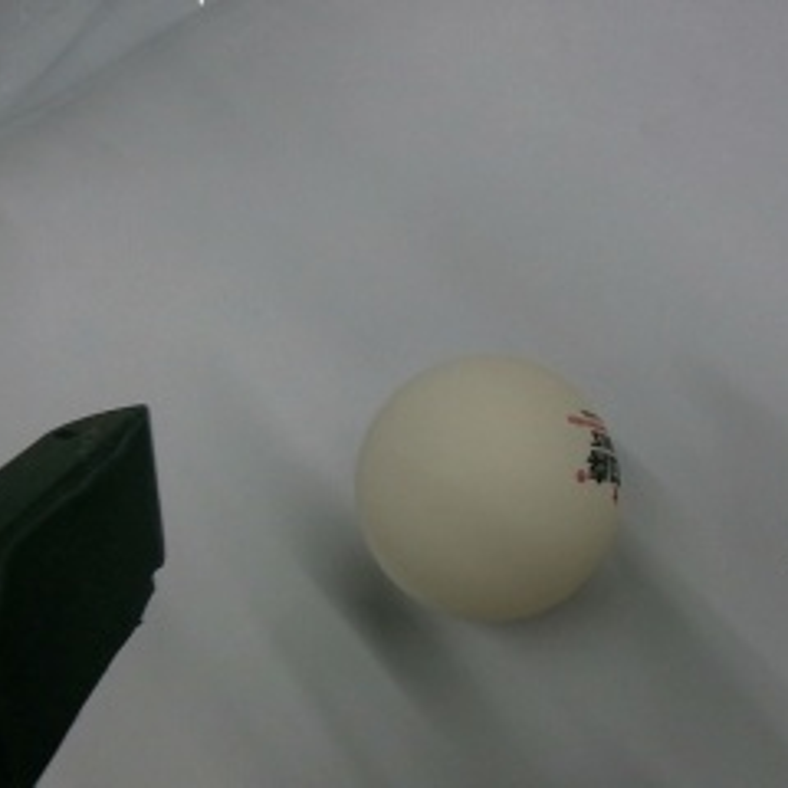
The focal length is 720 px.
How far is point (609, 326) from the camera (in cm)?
14.2
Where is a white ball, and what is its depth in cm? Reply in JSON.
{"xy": [484, 464], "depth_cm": 9.4}
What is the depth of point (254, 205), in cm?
15.6
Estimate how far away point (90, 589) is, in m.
0.07
